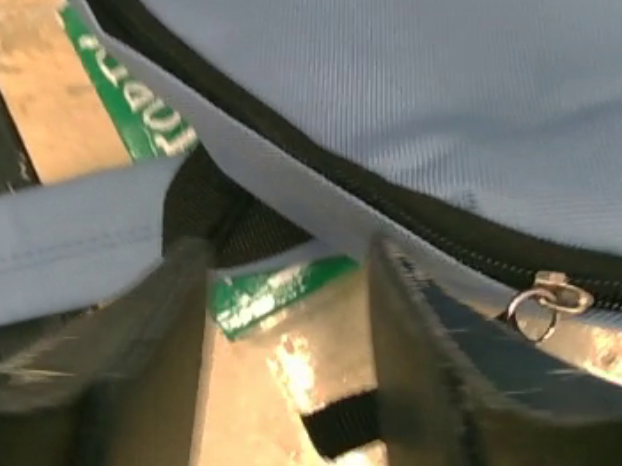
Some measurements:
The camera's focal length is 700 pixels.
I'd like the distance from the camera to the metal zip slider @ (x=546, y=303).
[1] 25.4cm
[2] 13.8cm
[2]
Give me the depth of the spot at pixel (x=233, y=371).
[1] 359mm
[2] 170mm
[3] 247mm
[3]
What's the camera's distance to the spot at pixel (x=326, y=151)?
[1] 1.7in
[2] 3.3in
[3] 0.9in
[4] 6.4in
[4]
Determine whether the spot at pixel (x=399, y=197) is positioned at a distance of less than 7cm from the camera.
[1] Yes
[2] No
[2]
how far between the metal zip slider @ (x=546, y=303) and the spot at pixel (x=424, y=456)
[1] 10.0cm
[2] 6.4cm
[2]
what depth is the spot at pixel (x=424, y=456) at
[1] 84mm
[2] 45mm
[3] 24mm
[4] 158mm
[1]
